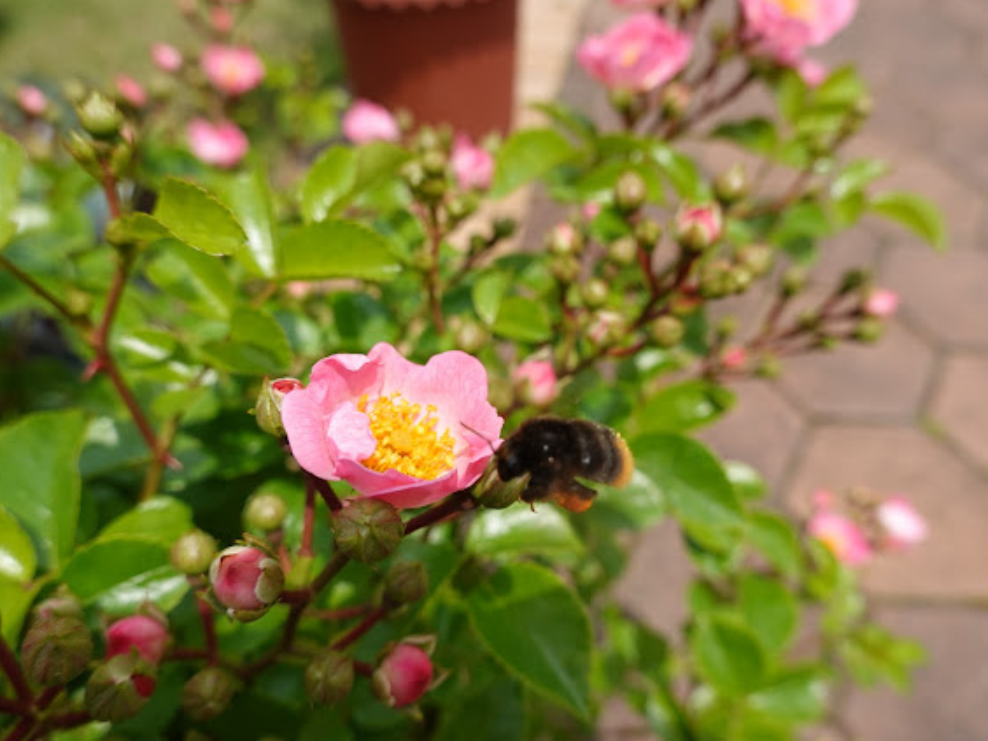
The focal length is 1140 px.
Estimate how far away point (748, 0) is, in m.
0.28
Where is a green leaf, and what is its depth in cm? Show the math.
Position in the image: (536, 631)
Edge pixels: (494, 573), (589, 713)
Apparent size = √((589 − 494)² + (713 − 573)²) = 169 px
True size ≈ 2.9 cm
Depth = focal length × true size ÷ apparent size = 1140 × 2.9 ÷ 169 = 19.6 cm
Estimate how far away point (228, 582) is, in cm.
16.5
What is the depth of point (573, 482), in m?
0.18
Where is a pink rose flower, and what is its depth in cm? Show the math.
Position in the image: (395, 424)
Edge pixels: (282, 419), (500, 430)
Apparent size = √((500 − 282)² + (430 − 419)²) = 218 px
True size ≈ 3.4 cm
Depth = focal length × true size ÷ apparent size = 1140 × 3.4 ÷ 218 = 17.8 cm
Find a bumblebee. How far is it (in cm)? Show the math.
Position in the image: (564, 459)
Edge pixels: (496, 458), (633, 463)
Apparent size = √((633 − 496)² + (463 − 458)²) = 137 px
True size ≈ 2.2 cm
Depth = focal length × true size ÷ apparent size = 1140 × 2.2 ÷ 137 = 18.3 cm
